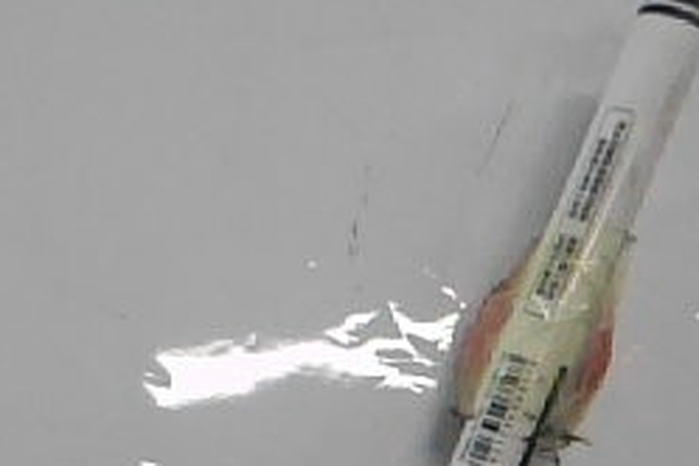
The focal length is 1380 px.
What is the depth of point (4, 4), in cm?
28.7
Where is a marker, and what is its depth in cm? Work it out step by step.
Position in the image: (537, 346)
Edges: (503, 282), (610, 325)
Size in the image = √((610 - 503)² + (325 - 282)²) = 115 px
Actual size ≈ 2.3 cm
Depth = focal length × actual size / size in the image = 1380 × 2.3 / 115 = 27.6 cm
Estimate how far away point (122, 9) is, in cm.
28.9
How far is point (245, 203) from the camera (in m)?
0.291
